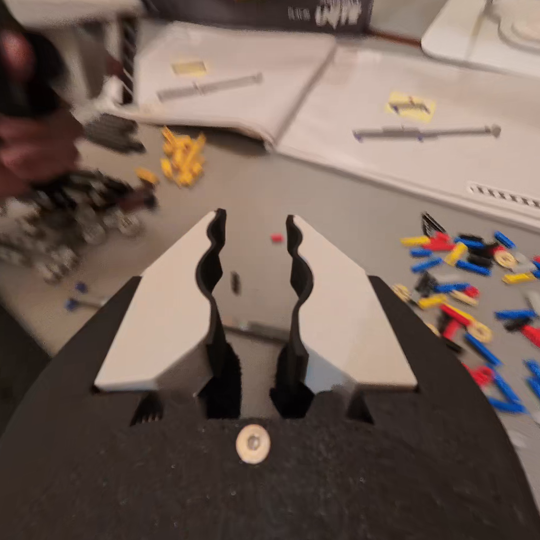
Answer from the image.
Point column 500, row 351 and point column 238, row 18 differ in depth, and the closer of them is point column 500, row 351.
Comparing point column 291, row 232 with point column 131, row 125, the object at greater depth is point column 131, row 125.
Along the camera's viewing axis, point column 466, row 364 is 202 mm out.
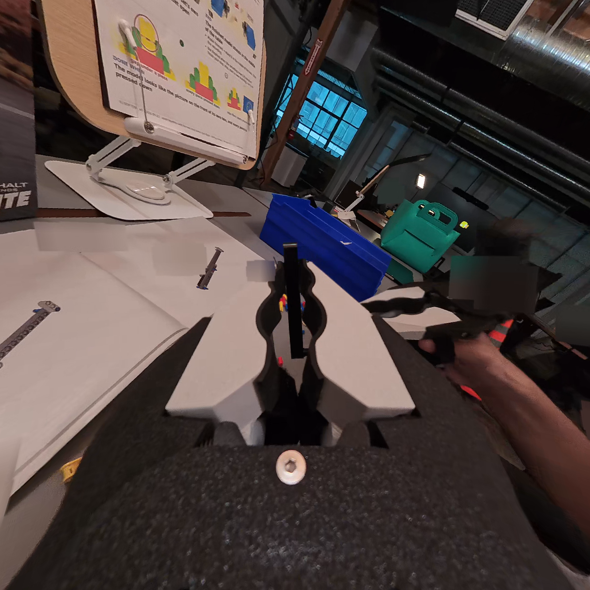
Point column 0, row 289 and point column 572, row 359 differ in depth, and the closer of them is point column 0, row 289.
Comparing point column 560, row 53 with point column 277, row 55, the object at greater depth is point column 277, row 55.
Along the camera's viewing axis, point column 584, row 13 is 2581 mm out.
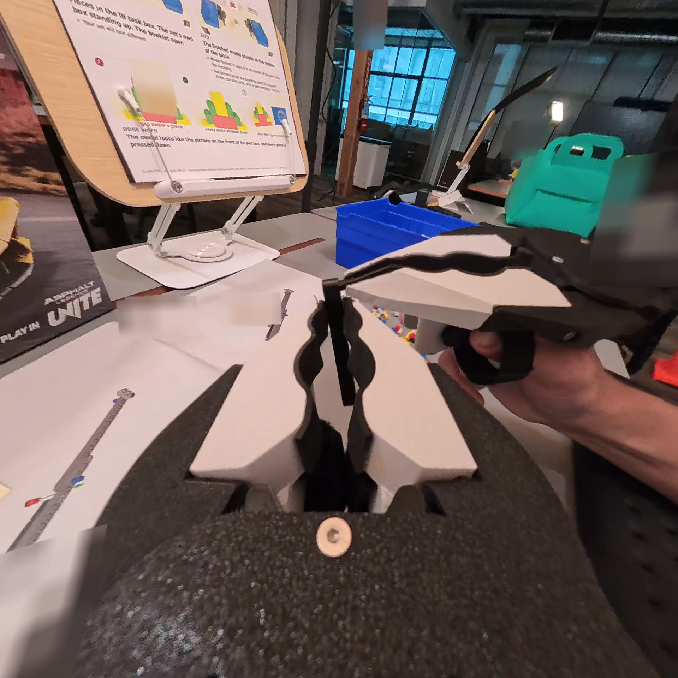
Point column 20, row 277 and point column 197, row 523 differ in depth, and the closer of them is point column 197, row 523.
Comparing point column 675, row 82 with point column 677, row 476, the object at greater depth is point column 675, row 82.
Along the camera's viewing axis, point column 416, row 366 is 95 mm out.
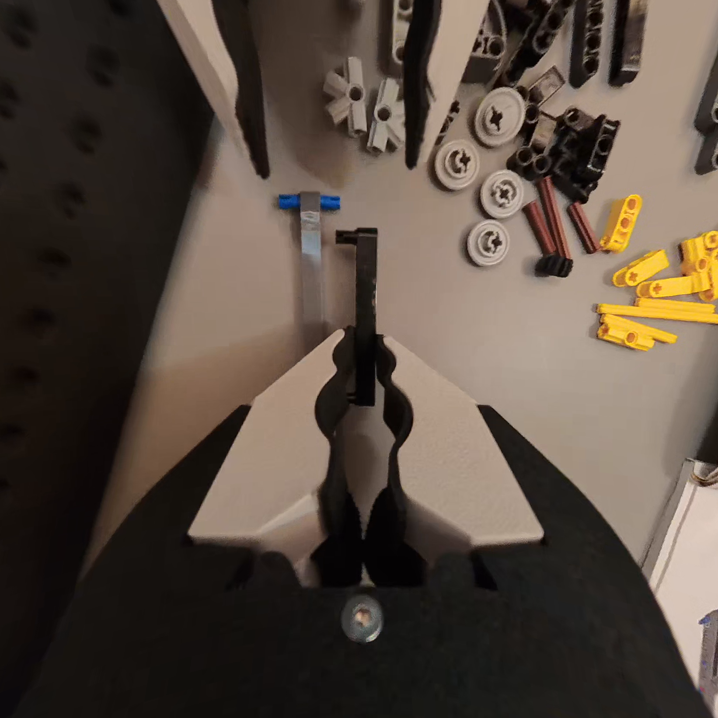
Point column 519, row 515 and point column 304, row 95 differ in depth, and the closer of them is point column 519, row 515.
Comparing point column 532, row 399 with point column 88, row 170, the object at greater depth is point column 532, row 399.
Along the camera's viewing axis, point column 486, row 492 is 70 mm out.
